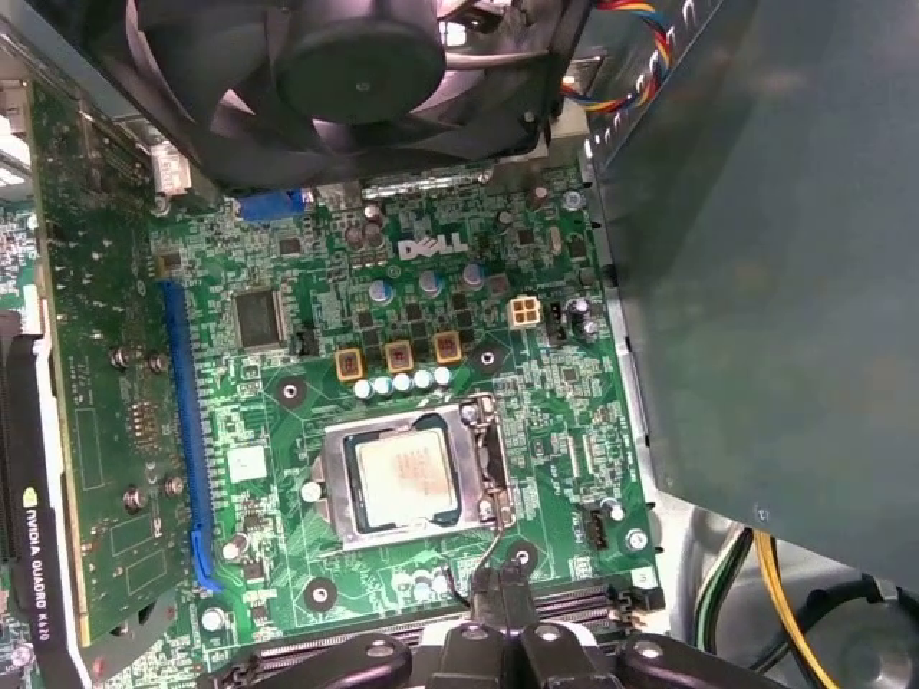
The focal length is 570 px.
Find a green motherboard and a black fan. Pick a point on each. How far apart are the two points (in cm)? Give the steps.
Green motherboard: pixel (346, 329), depth ≈ 21.6 cm
Black fan: pixel (313, 65), depth ≈ 11.5 cm
Difference across the image ≈ 5.2 cm
Depth difference = 21.6 - 11.5 = 10.1 cm
Straight-line distance = √(difference across the image² + depth difference²) = √(5.2² + 10.1²) = 11.4 cm
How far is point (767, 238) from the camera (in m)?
0.129
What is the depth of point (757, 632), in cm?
22.1
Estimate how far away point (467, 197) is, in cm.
22.3
